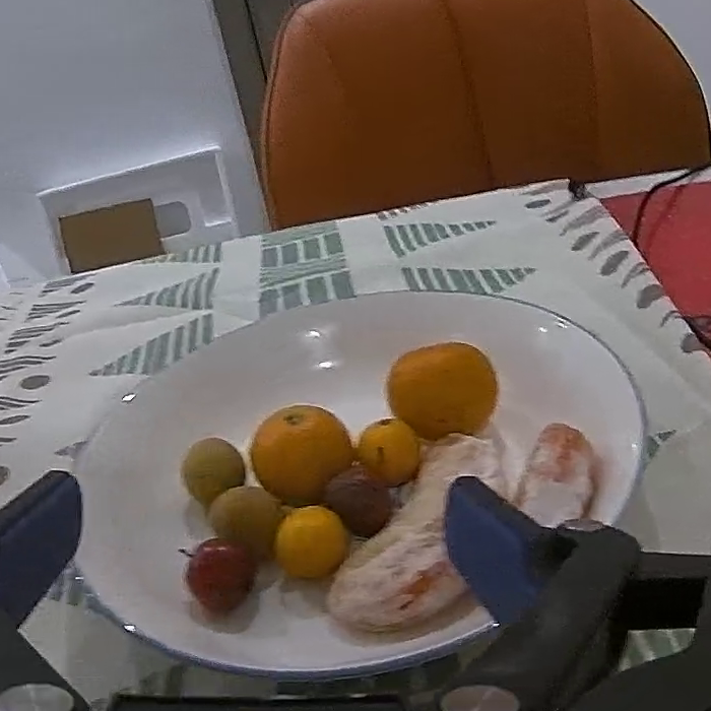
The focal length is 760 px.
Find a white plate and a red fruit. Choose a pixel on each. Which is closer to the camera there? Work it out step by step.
White plate: pixel (330, 354), depth ~ 33.6 cm
Red fruit: pixel (217, 571), depth ~ 23.3 cm
Comparison: 23.3 < 33.6
Closer: red fruit
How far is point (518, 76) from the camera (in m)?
0.76
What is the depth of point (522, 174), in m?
0.78
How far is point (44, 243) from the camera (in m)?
1.89
